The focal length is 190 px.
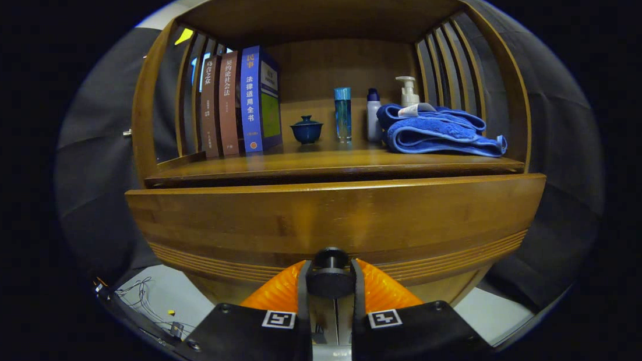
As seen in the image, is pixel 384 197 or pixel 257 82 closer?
pixel 384 197

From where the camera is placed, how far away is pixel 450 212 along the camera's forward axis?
4.96 inches

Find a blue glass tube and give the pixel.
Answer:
[342, 113]

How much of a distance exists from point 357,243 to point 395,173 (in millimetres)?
76

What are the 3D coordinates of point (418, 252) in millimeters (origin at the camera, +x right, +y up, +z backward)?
(84, -71, -139)

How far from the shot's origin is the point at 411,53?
0.395m

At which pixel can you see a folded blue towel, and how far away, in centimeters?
(439,132), 19.6 centimeters

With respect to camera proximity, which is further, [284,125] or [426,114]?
[284,125]

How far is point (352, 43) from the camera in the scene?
401 mm

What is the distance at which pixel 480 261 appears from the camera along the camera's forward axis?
0.131m

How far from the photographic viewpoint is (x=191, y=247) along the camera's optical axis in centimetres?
15.4

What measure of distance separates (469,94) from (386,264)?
0.359 m

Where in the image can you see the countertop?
(328, 164)

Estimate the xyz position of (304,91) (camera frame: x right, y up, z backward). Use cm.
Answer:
(-4.6, 27.4, -45.7)

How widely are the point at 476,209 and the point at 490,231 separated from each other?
0.046 meters

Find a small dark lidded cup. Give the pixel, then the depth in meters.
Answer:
[306, 129], 0.388 meters

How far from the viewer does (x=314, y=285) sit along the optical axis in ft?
0.347

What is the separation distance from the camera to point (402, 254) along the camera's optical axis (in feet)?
0.459

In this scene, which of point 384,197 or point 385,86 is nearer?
point 384,197

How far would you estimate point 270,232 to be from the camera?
5.52 inches

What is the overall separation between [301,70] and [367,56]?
0.192 meters
